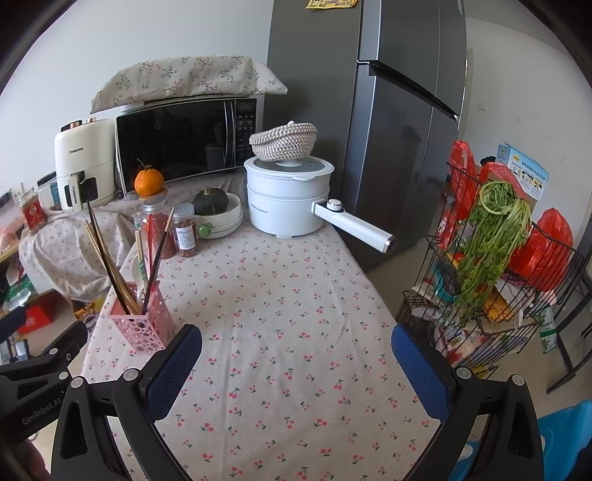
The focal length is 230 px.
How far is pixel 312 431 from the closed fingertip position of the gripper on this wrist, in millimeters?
215

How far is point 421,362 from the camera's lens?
2.95 inches

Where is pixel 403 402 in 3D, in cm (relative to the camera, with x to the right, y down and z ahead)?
(15.7, 21.0, 26.3)

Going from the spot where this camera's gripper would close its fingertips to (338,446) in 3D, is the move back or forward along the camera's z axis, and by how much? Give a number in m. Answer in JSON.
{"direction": "forward", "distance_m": 0.088}

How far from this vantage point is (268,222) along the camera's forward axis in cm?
57.3

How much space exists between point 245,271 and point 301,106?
2.083 feet

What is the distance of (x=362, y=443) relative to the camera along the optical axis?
0.717 ft

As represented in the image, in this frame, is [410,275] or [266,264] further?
[410,275]

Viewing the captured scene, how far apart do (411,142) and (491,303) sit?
0.654 m

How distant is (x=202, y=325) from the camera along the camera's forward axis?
0.366 m

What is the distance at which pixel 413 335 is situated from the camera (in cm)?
9.0

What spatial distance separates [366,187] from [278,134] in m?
0.321

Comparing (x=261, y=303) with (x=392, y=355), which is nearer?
(x=392, y=355)

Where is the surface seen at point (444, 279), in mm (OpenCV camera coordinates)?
(315, 41, 416)

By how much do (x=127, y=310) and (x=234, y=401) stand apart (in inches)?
8.33

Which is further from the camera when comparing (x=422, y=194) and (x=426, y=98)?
(x=422, y=194)

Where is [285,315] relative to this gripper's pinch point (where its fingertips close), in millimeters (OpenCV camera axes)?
(-23, 62, 275)

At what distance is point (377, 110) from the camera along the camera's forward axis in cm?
50.8

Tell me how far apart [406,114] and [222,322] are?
2.625 ft

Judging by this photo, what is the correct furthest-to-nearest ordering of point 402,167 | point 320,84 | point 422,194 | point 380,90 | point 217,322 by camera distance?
1. point 422,194
2. point 402,167
3. point 320,84
4. point 380,90
5. point 217,322

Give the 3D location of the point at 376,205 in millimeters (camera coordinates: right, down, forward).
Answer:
(274, -190, 746)

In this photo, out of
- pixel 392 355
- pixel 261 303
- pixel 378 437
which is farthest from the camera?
pixel 261 303

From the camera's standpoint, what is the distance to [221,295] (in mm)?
427

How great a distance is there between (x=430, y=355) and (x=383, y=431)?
0.256m

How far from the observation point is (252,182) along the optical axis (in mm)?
531

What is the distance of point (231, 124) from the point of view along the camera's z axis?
59.8cm

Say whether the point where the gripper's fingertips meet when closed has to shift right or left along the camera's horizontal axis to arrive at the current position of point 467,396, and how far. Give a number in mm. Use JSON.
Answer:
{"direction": "right", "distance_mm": 56}
